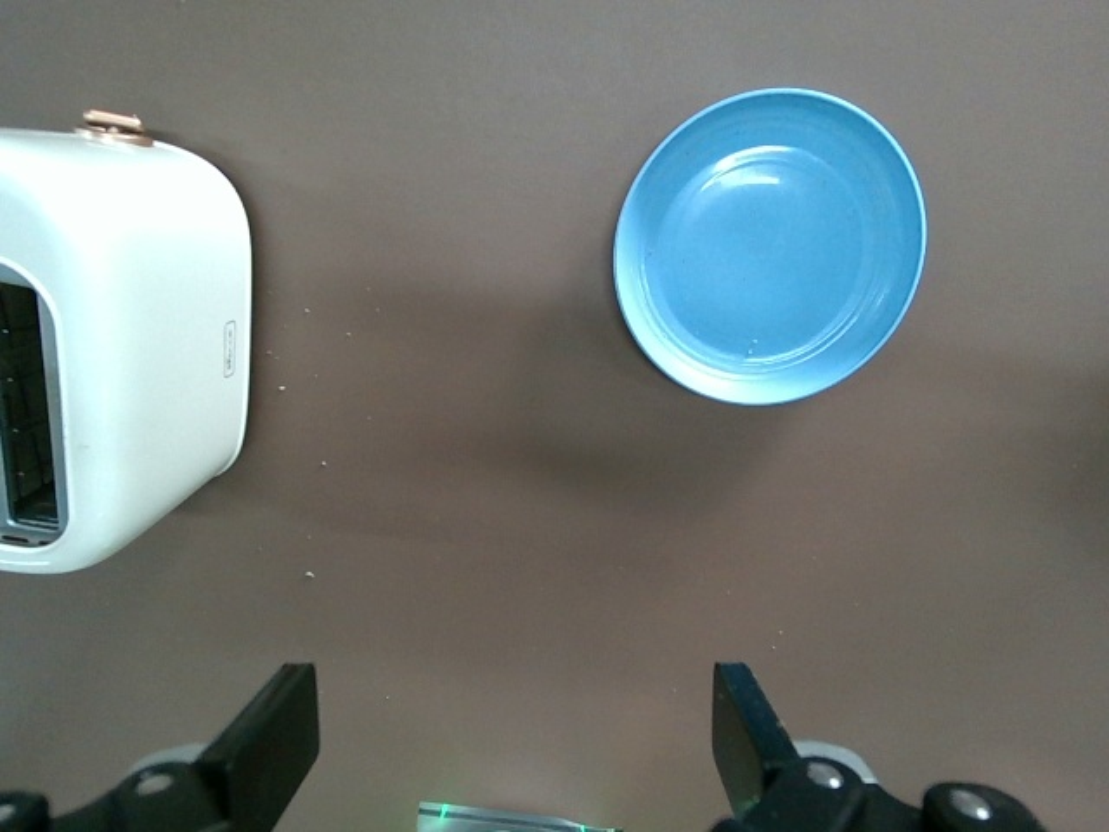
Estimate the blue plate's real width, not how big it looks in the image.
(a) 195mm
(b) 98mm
(a)
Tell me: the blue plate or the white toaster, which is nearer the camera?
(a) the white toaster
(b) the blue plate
(a)
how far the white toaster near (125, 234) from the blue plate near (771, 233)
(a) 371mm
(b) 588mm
(a)
